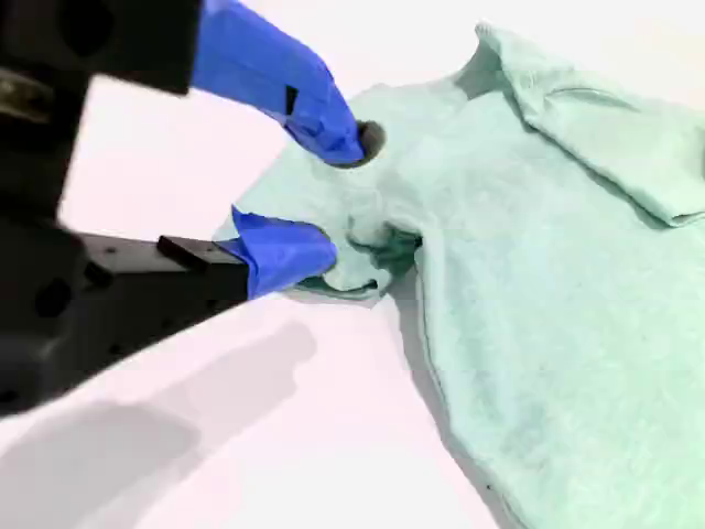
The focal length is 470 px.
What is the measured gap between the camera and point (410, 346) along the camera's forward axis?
0.148 m

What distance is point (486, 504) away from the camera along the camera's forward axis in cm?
11.1

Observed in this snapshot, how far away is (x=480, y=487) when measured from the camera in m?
0.114

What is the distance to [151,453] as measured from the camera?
4.78 inches
